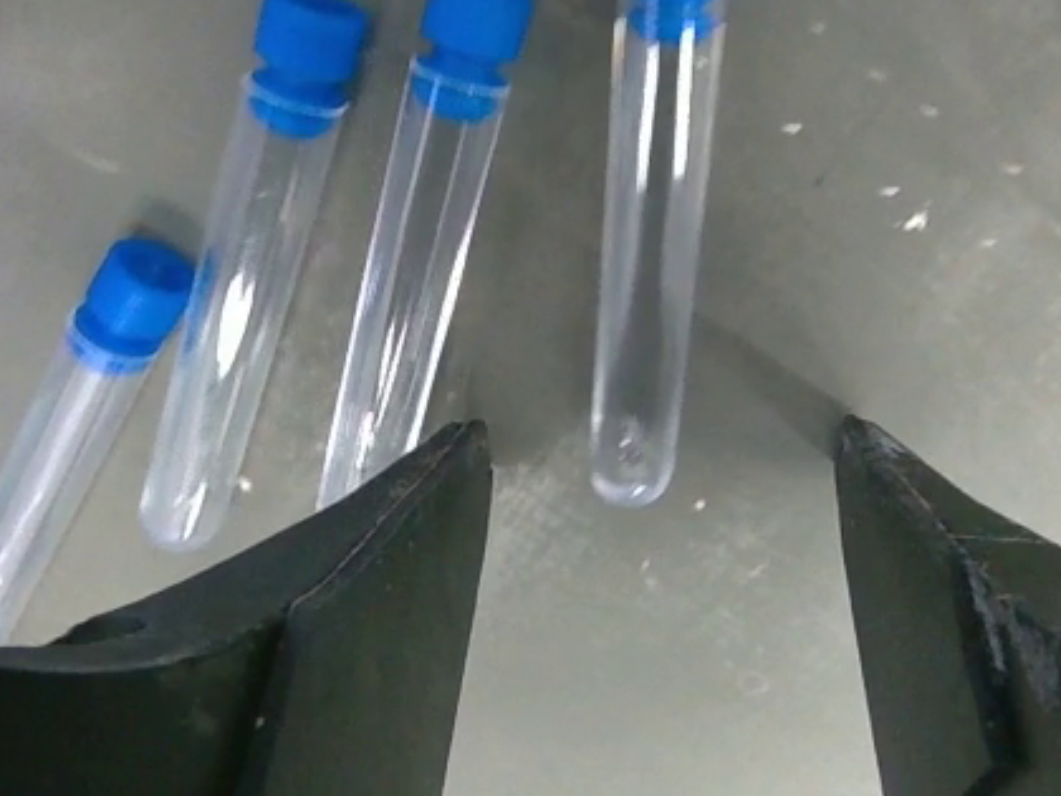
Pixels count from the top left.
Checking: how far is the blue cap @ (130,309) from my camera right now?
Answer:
0.14m.
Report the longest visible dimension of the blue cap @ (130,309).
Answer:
0.02m.
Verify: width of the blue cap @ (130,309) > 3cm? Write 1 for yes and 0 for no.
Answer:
0
